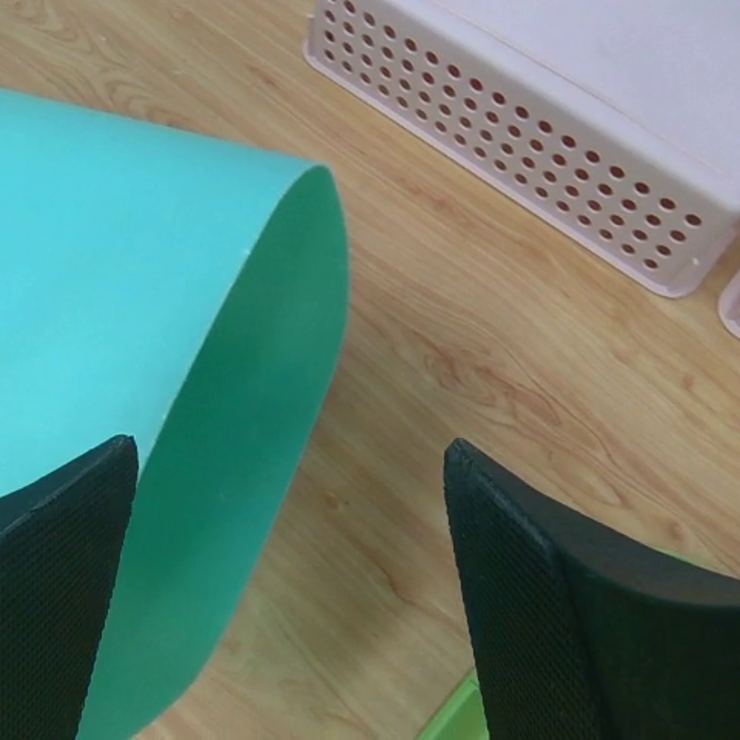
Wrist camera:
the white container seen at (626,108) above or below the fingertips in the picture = above
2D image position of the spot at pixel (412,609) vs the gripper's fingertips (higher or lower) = lower
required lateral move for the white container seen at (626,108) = right
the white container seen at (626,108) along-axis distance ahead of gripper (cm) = 23
